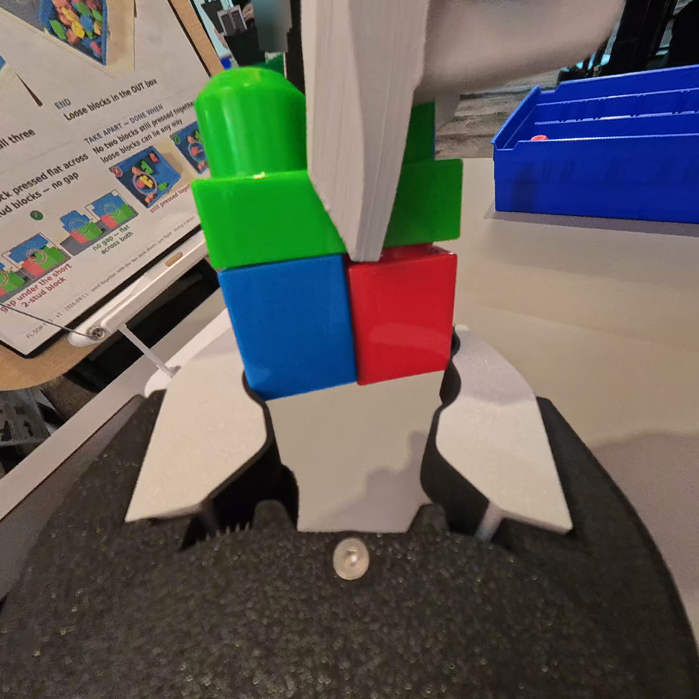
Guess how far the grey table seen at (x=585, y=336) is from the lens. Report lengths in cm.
Roughly 30.8cm.
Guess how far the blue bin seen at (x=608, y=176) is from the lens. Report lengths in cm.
Roughly 36.5cm.
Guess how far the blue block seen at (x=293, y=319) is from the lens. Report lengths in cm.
Roughly 8.2cm.
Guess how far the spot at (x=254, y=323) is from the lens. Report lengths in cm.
Roughly 8.1cm.
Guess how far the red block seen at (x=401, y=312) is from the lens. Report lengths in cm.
Roughly 8.7cm.
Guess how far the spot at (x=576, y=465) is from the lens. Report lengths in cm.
Roughly 6.9cm.
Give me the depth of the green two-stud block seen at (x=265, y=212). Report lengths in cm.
Roughly 7.0cm.
